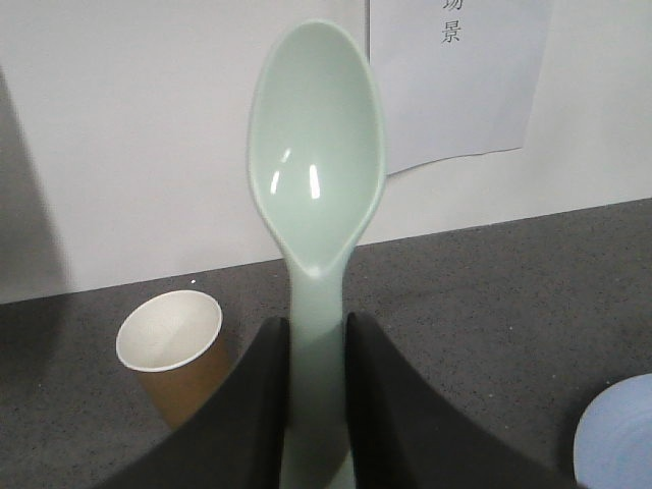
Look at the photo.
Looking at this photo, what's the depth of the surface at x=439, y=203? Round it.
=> The surface at x=439, y=203 sits about 68 centimetres away.
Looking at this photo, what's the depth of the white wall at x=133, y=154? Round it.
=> The white wall at x=133, y=154 sits about 59 centimetres away.
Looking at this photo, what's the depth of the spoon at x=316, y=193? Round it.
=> The spoon at x=316, y=193 sits about 13 centimetres away.
